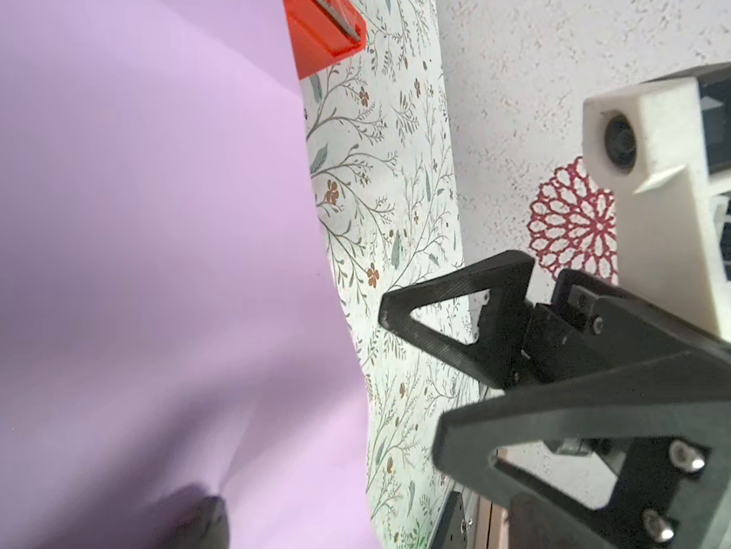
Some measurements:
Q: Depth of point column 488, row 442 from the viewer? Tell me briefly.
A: Point column 488, row 442 lies at roughly 131 mm from the camera.
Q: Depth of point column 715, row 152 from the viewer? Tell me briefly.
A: Point column 715, row 152 lies at roughly 133 mm from the camera.
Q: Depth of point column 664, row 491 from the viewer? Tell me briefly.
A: Point column 664, row 491 lies at roughly 122 mm from the camera.
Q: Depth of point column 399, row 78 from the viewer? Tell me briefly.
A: Point column 399, row 78 lies at roughly 381 mm from the camera.
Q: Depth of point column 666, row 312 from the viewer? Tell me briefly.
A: Point column 666, row 312 lies at roughly 157 mm from the camera.
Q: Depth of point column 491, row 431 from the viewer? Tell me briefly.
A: Point column 491, row 431 lies at roughly 130 mm from the camera.
